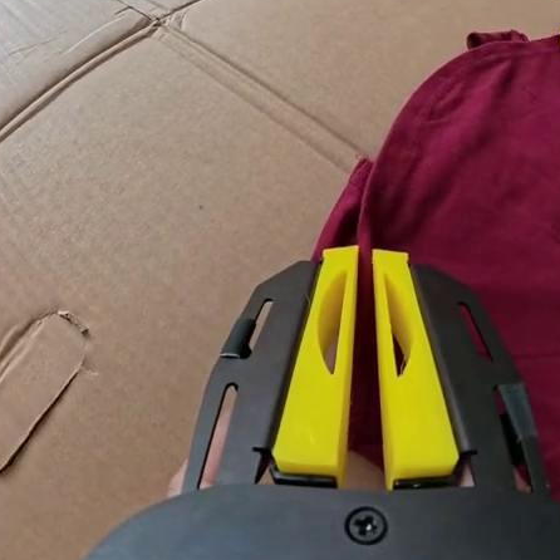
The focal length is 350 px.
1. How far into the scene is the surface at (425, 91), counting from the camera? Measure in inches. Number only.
12.7
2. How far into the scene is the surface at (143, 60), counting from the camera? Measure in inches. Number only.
12.5
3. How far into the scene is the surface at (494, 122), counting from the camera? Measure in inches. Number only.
12.5
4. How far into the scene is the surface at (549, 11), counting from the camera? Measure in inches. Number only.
18.1
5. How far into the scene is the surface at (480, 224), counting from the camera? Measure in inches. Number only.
10.9
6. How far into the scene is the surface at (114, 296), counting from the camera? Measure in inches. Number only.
9.9
